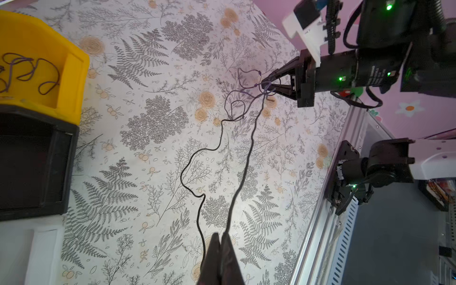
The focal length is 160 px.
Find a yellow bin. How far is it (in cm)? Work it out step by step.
Pixel: (65, 101)
Edge pixels: (32, 110), (46, 24)
Span in pixels = sqrt((46 - 32)^2 + (110 - 24)^2) = 87 px
Actual span: about 12.1 cm
Distance from the camera = focal length * actual span / span in pixels = 160 * 12.1 / 87 = 22.3 cm
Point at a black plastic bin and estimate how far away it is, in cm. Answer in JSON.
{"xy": [38, 139], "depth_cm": 24.5}
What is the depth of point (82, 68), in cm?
26.3
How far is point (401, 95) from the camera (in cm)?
52.0
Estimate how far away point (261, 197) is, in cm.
35.9
